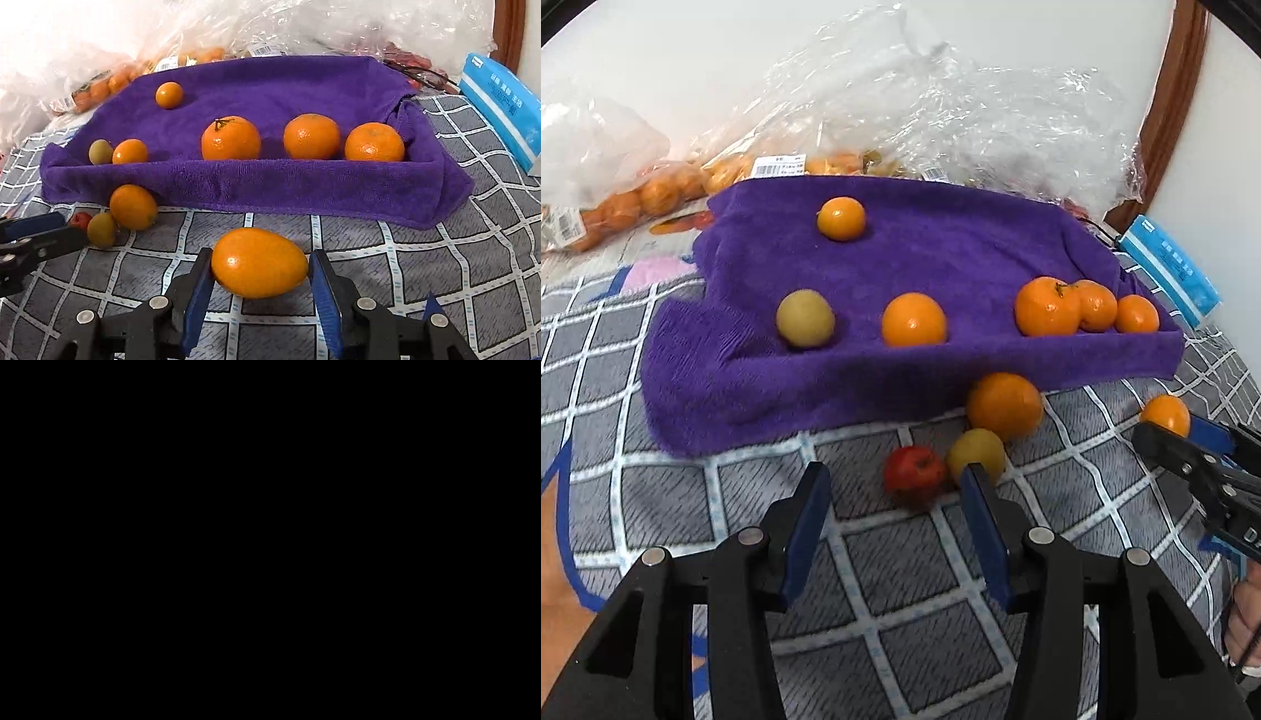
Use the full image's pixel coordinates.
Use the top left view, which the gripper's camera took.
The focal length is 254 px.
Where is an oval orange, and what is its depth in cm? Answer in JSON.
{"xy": [260, 267], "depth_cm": 9.8}
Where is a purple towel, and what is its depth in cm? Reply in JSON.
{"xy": [258, 194], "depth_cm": 15.4}
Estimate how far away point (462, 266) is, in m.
0.11
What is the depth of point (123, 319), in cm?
6.8
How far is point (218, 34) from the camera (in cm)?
33.6
